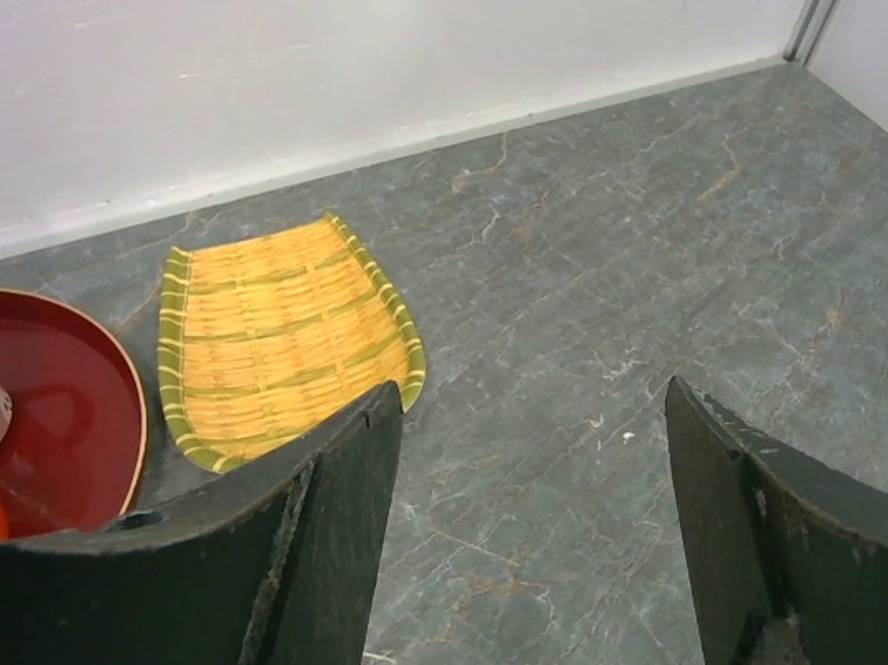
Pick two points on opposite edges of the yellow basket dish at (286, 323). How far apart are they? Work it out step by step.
True size ~ 16.4 cm
Opposite edges: (160, 373), (395, 292)
Size in the image = sqrt((395 - 160)**2 + (373 - 292)**2) = 249 px
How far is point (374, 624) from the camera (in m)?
0.380
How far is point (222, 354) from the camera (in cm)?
46.2
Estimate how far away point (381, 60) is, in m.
0.590
